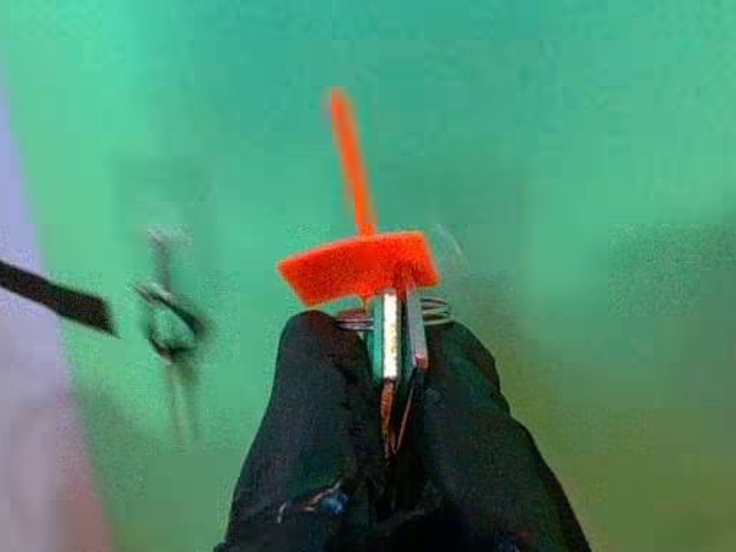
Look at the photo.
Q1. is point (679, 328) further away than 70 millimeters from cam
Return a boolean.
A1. true

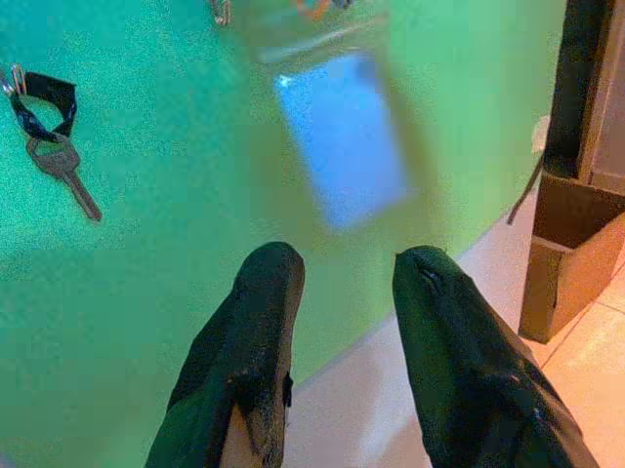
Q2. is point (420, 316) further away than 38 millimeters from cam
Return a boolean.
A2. true

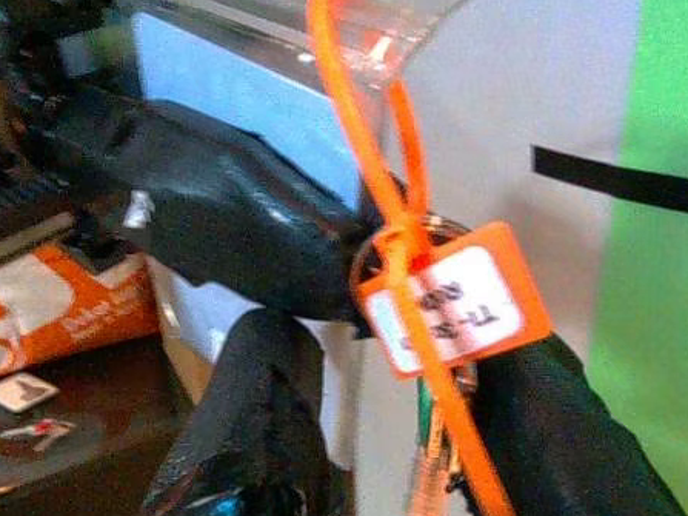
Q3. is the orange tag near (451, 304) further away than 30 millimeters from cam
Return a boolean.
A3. true

